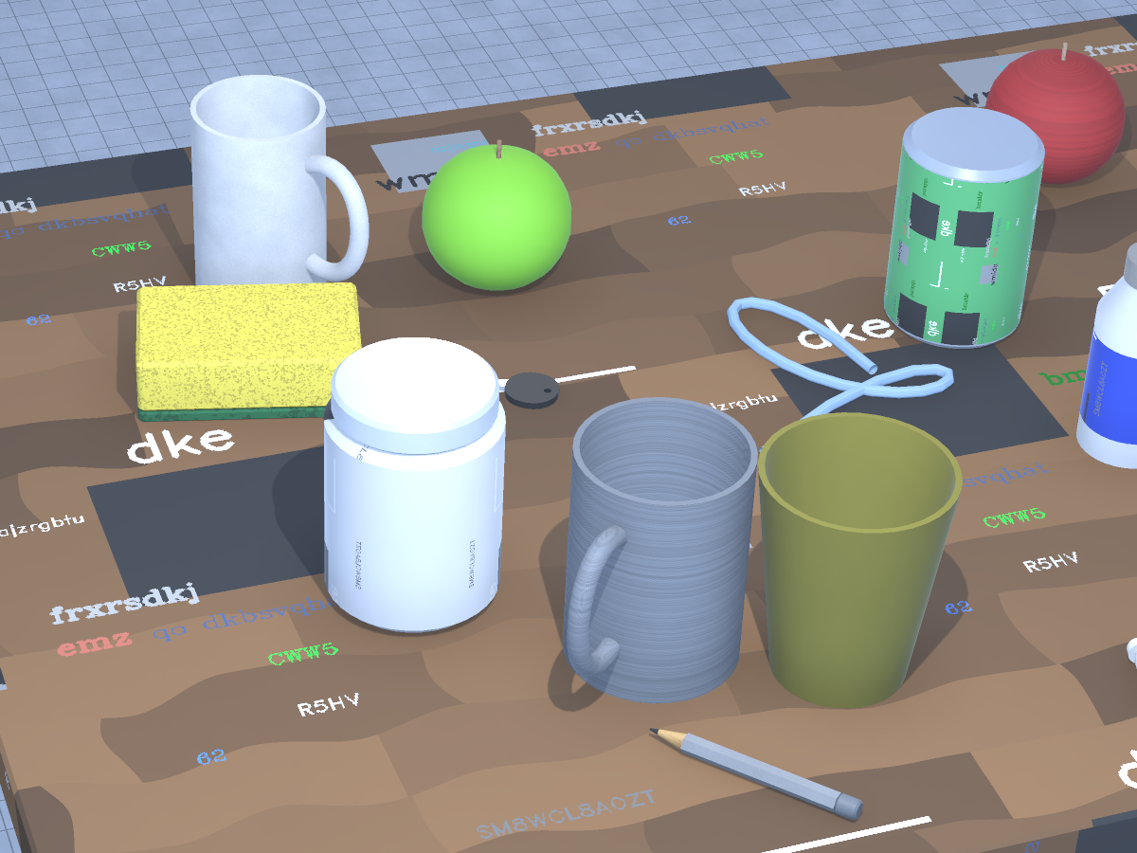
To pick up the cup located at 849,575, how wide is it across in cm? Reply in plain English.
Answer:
A gripper closing on the cup located at 849,575 needs an opening of about 8 centimeters.
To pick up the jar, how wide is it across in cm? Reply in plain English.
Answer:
A gripper closing on the jar needs an opening of about 8 centimeters.
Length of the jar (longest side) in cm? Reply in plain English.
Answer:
At its longest, the jar measures roughly 14 centimeters.
